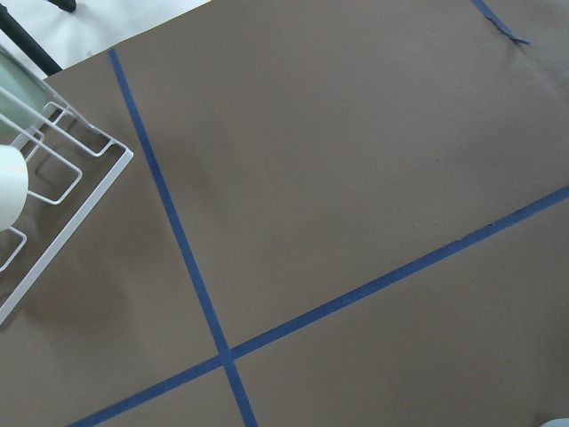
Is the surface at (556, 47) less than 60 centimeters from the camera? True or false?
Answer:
True.
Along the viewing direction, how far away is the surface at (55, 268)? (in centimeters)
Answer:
Around 39.4 centimeters.
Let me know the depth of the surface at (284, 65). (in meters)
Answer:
Around 0.433 meters.
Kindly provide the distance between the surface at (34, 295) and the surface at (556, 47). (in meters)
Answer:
Around 0.574 meters.
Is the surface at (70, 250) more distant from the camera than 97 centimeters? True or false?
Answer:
False.
